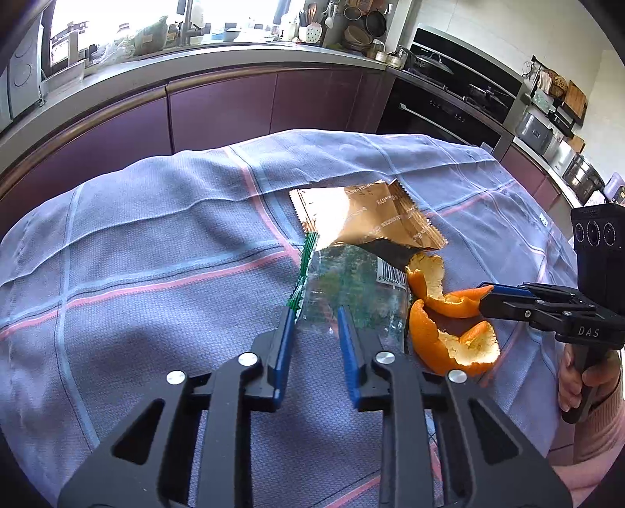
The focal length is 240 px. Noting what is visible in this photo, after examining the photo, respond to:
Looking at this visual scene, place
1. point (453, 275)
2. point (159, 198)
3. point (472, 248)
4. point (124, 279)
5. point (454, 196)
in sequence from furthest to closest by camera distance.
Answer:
point (454, 196), point (472, 248), point (453, 275), point (159, 198), point (124, 279)

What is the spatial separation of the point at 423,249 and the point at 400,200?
0.146 feet

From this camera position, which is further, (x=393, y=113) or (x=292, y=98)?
(x=393, y=113)

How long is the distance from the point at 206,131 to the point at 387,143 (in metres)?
0.406

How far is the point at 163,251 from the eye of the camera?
12.9 cm

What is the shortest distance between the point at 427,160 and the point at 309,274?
27.5 cm

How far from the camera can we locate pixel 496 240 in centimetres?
23.6

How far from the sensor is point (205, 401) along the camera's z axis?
62 mm

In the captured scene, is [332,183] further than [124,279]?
Yes

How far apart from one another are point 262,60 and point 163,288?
1.963 feet

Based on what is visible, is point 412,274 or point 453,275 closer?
point 412,274

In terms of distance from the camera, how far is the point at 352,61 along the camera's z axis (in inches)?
31.47

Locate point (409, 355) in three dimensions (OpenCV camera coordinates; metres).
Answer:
(0.054, 0.060, 0.122)

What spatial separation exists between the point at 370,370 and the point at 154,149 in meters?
0.509

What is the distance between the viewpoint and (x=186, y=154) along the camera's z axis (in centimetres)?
18.5

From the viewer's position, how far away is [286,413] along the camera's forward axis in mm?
93

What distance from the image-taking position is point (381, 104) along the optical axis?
126.2 centimetres

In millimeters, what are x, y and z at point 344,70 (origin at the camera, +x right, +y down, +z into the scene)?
(124, -772, 803)

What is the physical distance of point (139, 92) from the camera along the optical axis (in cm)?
26.1

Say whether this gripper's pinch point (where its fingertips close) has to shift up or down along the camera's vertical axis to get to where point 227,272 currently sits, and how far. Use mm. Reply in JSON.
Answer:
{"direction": "up", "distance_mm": 22}

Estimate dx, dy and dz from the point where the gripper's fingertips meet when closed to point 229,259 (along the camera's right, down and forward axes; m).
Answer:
(-0.053, -0.030, 0.011)

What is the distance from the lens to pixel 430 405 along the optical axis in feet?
0.204

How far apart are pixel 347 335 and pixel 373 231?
82mm

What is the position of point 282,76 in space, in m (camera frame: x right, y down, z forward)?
(-0.094, -0.504, 0.548)

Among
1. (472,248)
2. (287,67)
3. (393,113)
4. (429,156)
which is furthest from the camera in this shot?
(393,113)

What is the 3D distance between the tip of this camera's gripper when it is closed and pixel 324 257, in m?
0.032

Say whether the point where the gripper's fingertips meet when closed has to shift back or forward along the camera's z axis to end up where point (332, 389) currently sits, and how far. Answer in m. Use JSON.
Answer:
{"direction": "back", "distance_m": 0.024}
